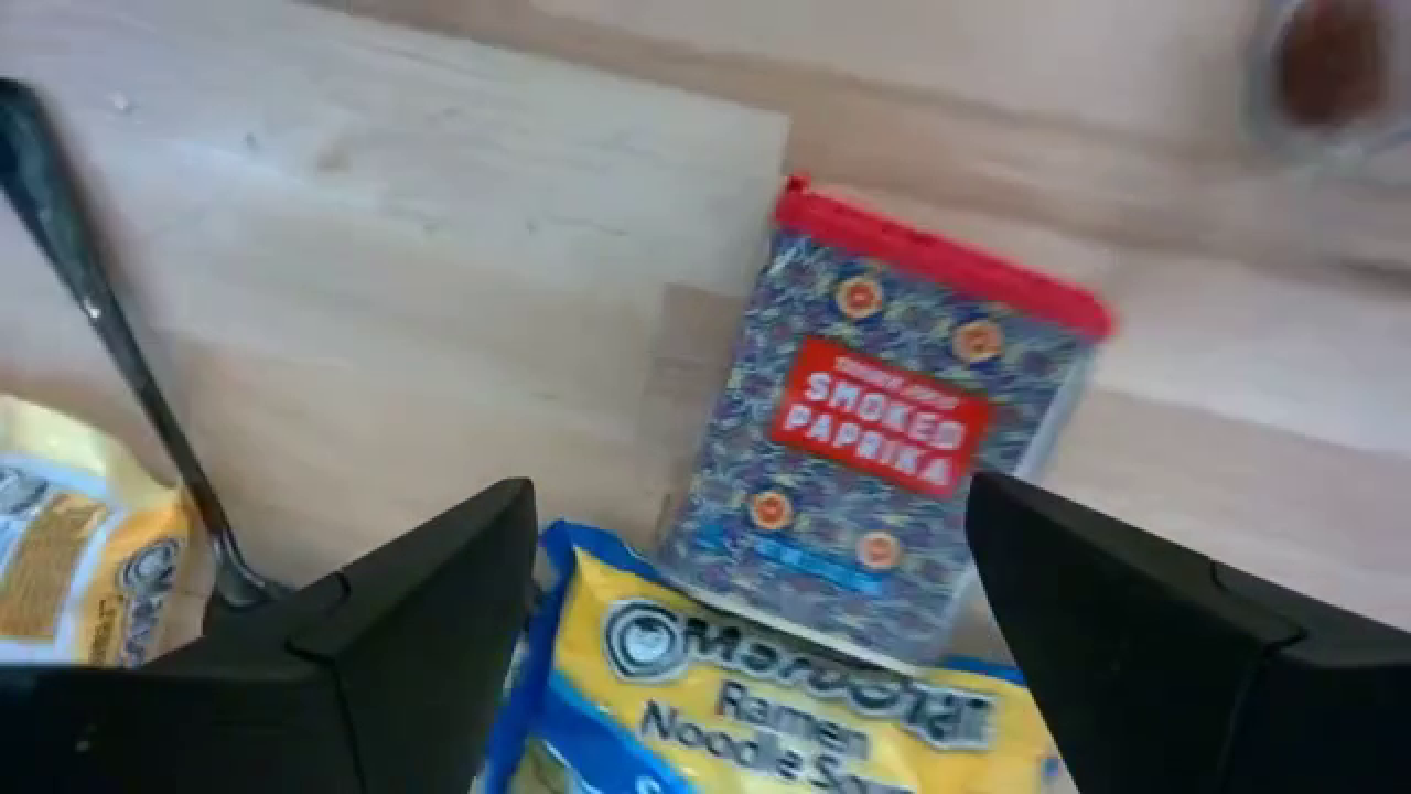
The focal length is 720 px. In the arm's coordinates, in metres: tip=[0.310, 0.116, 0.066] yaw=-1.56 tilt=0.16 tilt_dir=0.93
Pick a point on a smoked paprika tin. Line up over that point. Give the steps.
Smoked paprika tin: at (913, 345)
Spot straight below the gripper: (777, 459)
Offset right in the picture ≈ 0.023 m
Offset up in the picture ≈ 0.023 m
Picture right, in the arm's axes = (cos(yaw), sin(yaw)) = (cos(-1.56), sin(-1.56)) = (0.011, -1.000)
Picture up, in the arm's axes = (-sin(yaw), cos(yaw)) = (1.000, 0.011)
Move = offset right × picture right + offset up × picture up = 0.023 × (0.011, -1.000) + 0.023 × (1.000, 0.011) = (0.023, -0.023) m
New position = tip + move = (0.310, 0.116) + (0.023, -0.023) = (0.333, 0.093) m
Length of the move = √(0.023² + (-0.023)²) = 0.033 m
Already lined up (within 0.02 m)? 0.033 ≥ 0.02, so no
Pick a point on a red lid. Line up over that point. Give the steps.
Red lid: at (918, 252)
Spot straight below the gripper: (777, 459)
Offset right in the picture ≈ 0.022 m
Offset up in the picture ≈ 0.039 m
Picture right, in the arm's axes = (cos(yaw), sin(yaw)) = (cos(-1.56), sin(-1.56)) = (0.011, -1.000)
Picture up, in the arm's axes = (-sin(yaw), cos(yaw)) = (1.000, 0.011)
Move = offset right × picture right + offset up × picture up = 0.022 × (0.011, -1.000) + 0.039 × (1.000, 0.011) = (0.039, -0.022) m
New position = tip + move = (0.310, 0.116) + (0.039, -0.022) = (0.349, 0.094) m
Length of the move = √(0.039² + (-0.022)²) = 0.045 m
Already lined up (within 0.02 m)? 0.045 ≥ 0.02, so no
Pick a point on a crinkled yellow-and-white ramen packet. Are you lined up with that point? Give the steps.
Crinkled yellow-and-white ramen packet: at (95, 526)
Spot straight below the gripper: (777, 459)
Offset right in the picture ≈ -0.167 m
Offset up in the picture ≈ -0.031 m
Picture right, in the arm's axes = (cos(yaw), sin(yaw)) = (cos(-1.56), sin(-1.56)) = (0.011, -1.000)
Picture up, in the arm's axes = (-sin(yaw), cos(yaw)) = (1.000, 0.011)
Move = offset right × picture right + offset up × picture up = -0.167 × (0.011, -1.000) + (-0.031) × (1.000, 0.011) = (-0.033, 0.167) m
New position = tip + move = (0.310, 0.116) + (-0.033, 0.167) = (0.277, 0.283) m
Length of the move = √((-0.033)² + 0.167²) = 0.170 m
Lined up (within 0.02 m)? 0.170 ≥ 0.02, so no
